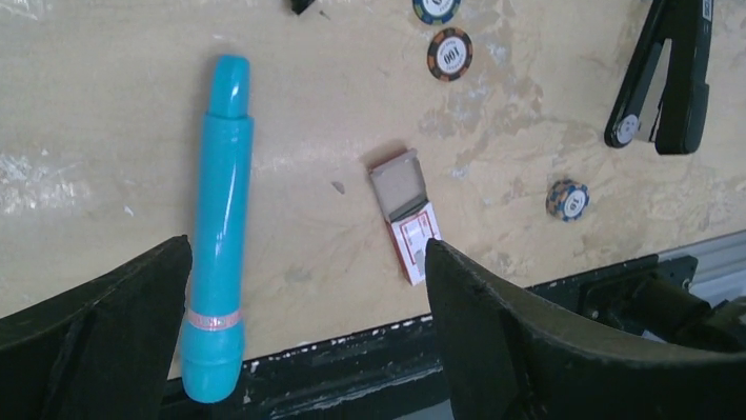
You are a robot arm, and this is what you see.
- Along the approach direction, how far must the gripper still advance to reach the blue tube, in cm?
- 3.7 centimetres
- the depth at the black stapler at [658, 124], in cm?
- 40.5 centimetres
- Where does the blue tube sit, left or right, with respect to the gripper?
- left
